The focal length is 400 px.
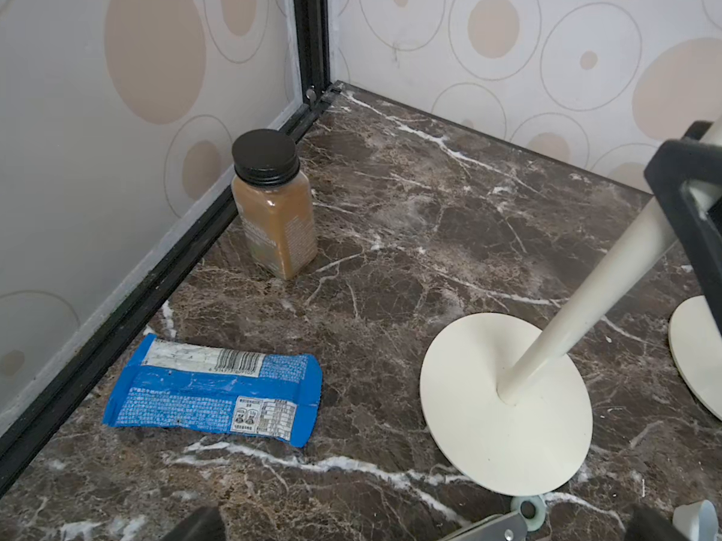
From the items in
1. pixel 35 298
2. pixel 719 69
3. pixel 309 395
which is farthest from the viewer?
pixel 719 69

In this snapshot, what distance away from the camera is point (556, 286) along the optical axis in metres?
0.36

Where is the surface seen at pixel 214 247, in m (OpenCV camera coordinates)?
(-0.123, -0.017, 0.378)

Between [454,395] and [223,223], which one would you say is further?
[223,223]

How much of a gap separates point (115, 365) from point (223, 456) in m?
0.10

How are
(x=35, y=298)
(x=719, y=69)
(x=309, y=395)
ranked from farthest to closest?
(x=719, y=69) → (x=35, y=298) → (x=309, y=395)

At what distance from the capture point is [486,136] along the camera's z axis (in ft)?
1.64

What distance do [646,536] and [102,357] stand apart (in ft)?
1.25

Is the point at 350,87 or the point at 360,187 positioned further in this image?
the point at 350,87

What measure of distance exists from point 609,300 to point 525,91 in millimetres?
373

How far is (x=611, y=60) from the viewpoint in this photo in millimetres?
421

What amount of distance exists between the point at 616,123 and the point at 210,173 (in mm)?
471

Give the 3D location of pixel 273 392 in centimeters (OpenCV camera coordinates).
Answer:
(-5.8, 8.0, 28.6)

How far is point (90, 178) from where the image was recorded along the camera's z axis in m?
0.35

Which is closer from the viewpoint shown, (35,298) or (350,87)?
(35,298)

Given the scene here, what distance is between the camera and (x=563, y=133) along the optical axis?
490 millimetres

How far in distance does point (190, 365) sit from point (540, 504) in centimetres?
25.9

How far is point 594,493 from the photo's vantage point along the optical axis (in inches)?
10.12

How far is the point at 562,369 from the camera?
0.31m

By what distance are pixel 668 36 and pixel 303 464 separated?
50.8 centimetres

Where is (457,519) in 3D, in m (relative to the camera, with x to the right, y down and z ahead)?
(0.064, 0.155, 0.250)

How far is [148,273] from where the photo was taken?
1.369 ft

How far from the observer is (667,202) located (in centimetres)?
14.0
